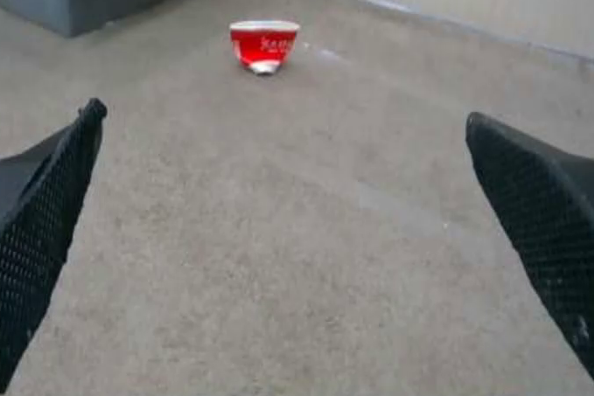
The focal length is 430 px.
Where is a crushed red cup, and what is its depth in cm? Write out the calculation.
Location: (262, 44)
Opposite edges: (234, 47), (291, 47)
Size in pixels = 291 - 234 = 57 px
Physical size: about 12.8 cm
Distance = focal length * physical size / size in pixels = 430 * 12.8 / 57 = 96.6 cm
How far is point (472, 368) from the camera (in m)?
0.447
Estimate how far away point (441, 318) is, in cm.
49.3
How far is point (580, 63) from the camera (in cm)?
112.5
